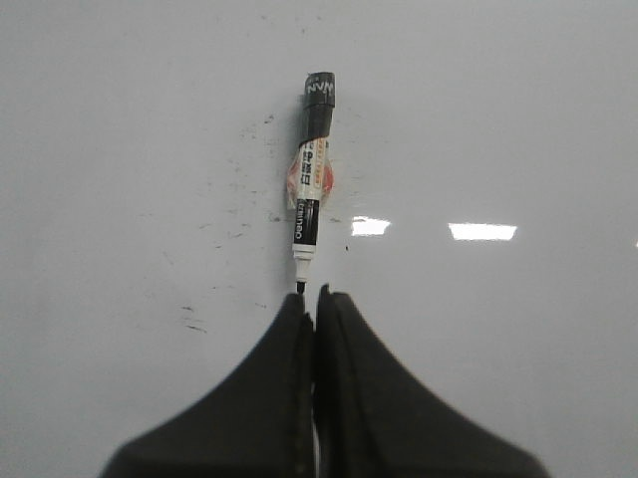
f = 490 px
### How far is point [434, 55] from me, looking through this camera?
34.2 centimeters, roughly.

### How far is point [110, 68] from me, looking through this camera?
33.6 centimeters, roughly.

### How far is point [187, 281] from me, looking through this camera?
32.3 centimeters, roughly.

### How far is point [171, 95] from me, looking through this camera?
33.4 centimeters, roughly.

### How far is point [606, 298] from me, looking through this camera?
33.0 centimeters, roughly.

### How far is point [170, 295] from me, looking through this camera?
32.2 centimeters, roughly.

